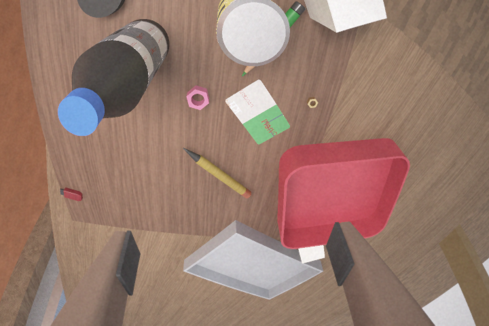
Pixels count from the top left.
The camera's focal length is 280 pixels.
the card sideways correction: Right: 1.9 inches.
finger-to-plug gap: 17.4 inches.
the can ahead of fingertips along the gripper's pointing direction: 5.1 inches.
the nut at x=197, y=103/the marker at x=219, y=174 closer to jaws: The nut.
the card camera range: 14.4 inches.
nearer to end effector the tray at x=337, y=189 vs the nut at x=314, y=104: The nut.
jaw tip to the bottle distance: 5.7 inches.
